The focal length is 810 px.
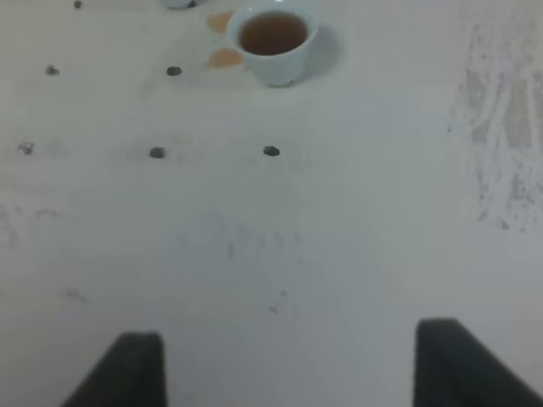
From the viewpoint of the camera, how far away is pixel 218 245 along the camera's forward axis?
0.454 m

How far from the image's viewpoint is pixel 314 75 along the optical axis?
0.531 meters

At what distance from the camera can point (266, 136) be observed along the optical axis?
0.501 metres

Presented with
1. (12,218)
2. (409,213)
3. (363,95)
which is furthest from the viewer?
(363,95)

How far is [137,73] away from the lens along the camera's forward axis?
55.1 cm

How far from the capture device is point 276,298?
0.430 m

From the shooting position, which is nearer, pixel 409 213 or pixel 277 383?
pixel 277 383

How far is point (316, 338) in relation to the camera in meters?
0.413

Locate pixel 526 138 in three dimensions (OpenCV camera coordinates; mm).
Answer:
(149, -38, 477)

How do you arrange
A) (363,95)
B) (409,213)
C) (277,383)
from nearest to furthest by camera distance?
(277,383), (409,213), (363,95)

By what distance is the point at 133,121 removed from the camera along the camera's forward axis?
1.712ft

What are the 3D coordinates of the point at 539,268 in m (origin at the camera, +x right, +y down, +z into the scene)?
(0.138, 0.033, 0.425)

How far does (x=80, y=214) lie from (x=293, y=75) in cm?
16.0

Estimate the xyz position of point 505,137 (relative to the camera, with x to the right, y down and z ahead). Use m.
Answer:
(0.137, -0.039, 0.480)

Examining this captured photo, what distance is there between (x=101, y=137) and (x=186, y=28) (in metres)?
0.113

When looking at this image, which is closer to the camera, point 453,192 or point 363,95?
point 453,192

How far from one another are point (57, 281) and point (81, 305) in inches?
0.91

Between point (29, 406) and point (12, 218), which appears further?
point (12, 218)

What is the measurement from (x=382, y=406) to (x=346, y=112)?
192mm

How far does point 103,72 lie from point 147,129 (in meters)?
0.068

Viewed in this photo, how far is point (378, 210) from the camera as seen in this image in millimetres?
457

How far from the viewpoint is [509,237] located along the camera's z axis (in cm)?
43.8

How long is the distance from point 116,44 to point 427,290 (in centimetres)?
29.0
